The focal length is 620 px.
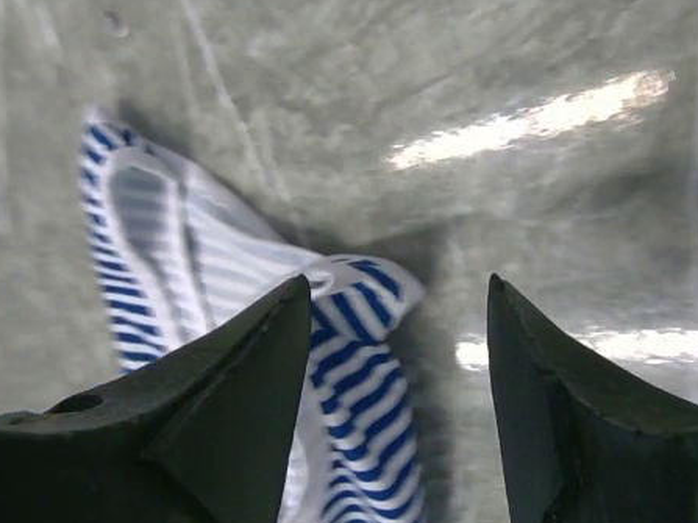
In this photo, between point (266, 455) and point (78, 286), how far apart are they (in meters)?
0.29

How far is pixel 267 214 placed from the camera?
256mm

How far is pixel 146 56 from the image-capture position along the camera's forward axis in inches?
10.80

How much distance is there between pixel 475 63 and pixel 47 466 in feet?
0.53

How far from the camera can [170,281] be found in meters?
0.31

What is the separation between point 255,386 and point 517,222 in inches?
4.32

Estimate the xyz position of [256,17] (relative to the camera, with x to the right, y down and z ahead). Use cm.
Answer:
(-3.4, -9.1, 22.8)

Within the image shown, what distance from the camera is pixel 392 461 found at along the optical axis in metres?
0.22

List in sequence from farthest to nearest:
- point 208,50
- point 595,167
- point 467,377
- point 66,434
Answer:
point 208,50 → point 467,377 → point 595,167 → point 66,434

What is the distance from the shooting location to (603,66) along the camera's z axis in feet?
0.51

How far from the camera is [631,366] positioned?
6.94 inches

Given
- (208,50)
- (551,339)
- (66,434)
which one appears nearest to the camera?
(66,434)

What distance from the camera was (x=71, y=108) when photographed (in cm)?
32.4

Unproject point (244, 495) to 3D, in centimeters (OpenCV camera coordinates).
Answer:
(-1.6, 3.7, 10.1)

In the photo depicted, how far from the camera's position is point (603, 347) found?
7.09 inches

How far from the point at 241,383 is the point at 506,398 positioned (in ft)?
0.16

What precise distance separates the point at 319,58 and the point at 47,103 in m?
0.19

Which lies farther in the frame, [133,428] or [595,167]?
[595,167]

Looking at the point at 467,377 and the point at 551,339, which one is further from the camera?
the point at 467,377

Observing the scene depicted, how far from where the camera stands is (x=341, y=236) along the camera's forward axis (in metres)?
0.23

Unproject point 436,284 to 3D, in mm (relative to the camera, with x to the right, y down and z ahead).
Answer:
(31, 8, 213)

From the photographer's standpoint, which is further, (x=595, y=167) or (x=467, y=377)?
(x=467, y=377)

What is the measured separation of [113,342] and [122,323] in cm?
5.1
